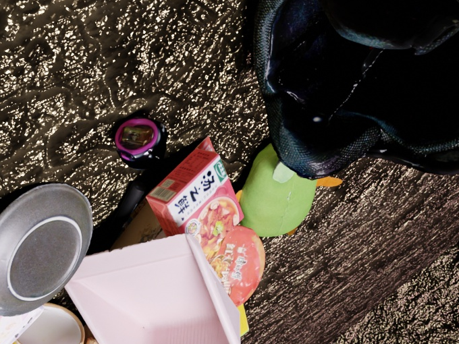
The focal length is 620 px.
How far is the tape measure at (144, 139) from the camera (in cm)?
69.2
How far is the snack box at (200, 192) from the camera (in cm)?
81.5
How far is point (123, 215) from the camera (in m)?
0.83
